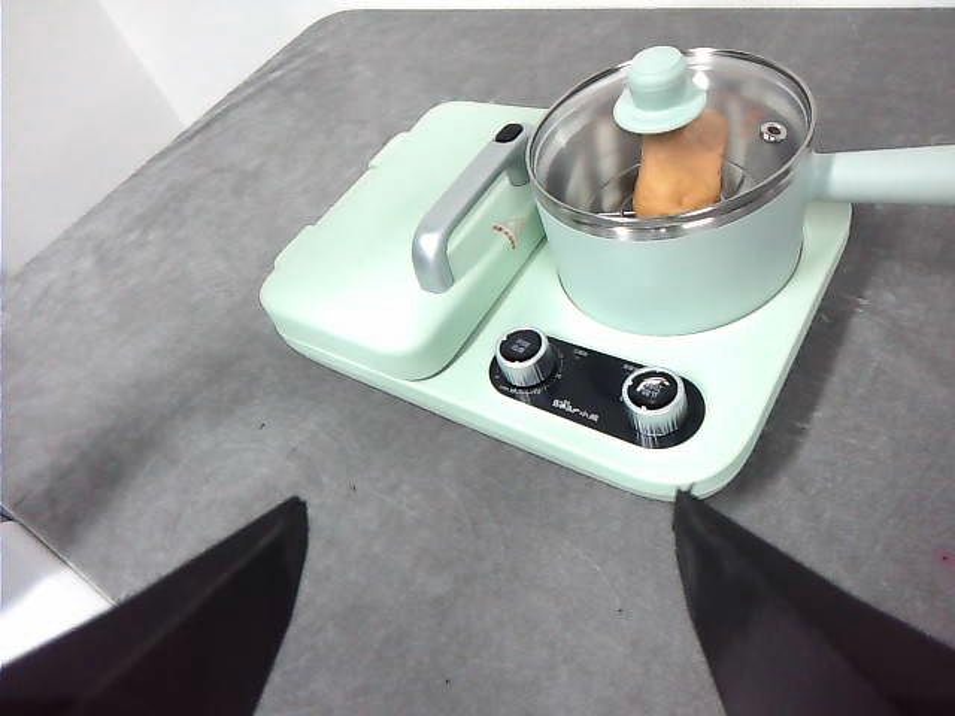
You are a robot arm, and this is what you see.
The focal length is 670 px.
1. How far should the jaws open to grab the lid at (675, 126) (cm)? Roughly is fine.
10
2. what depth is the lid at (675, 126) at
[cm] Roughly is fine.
36
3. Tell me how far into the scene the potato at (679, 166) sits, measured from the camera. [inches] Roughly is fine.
15
